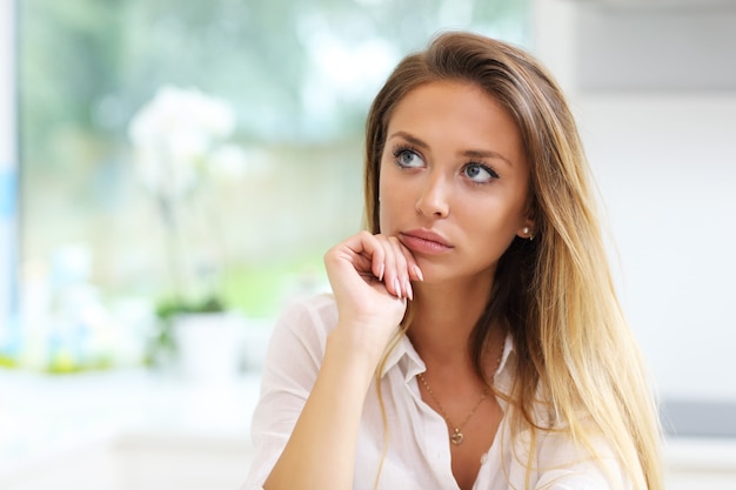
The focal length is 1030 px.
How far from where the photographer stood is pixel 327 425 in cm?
149

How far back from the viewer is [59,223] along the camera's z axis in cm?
319

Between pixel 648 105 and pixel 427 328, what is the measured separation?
3.24 ft

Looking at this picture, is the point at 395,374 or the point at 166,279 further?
the point at 166,279

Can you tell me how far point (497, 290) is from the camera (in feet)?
6.03

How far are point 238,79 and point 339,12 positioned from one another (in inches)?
14.5

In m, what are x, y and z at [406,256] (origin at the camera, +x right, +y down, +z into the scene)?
(0.06, 0.02, 1.60)

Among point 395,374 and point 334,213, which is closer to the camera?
point 395,374

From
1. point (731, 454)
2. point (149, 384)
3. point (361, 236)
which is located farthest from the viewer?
point (149, 384)

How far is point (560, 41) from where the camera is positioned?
8.11 ft

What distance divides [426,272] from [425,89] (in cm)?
30

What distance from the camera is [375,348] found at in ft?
5.09

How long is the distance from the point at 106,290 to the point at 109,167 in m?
0.38

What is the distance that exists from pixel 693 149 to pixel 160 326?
5.00 feet

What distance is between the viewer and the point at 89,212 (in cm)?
320

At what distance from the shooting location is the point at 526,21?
289 cm

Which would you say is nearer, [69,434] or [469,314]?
[469,314]

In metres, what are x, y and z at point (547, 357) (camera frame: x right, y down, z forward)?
(0.29, 0.19, 1.69)

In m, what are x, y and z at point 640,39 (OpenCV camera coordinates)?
(0.65, -0.49, 2.45)

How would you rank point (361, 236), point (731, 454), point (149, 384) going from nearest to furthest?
1. point (361, 236)
2. point (731, 454)
3. point (149, 384)

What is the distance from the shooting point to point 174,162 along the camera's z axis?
2.96 meters

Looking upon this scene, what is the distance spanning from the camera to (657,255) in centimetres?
247

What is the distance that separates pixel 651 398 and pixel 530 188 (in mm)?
417
